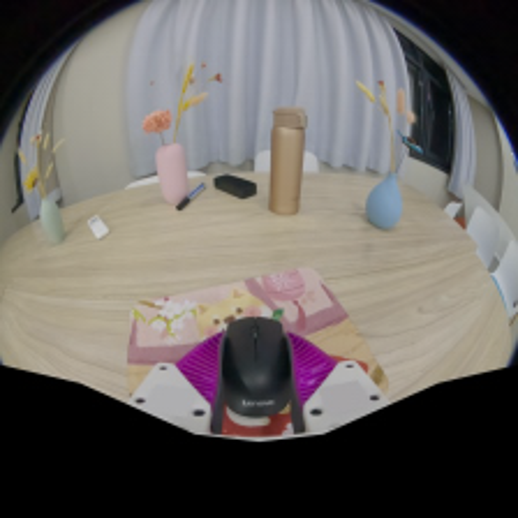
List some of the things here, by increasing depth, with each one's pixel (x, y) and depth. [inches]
- pink floral mouse pad: [167, 329]; 7.9 in
- gold water bottle: [290, 126]; 11.4 in
- orange flower: [158, 121]; 11.5 in
- blue vase: [382, 206]; 13.5 in
- pink vase: [169, 160]; 14.7 in
- small white device: [95, 223]; 14.8 in
- white chair: [262, 165]; 35.7 in

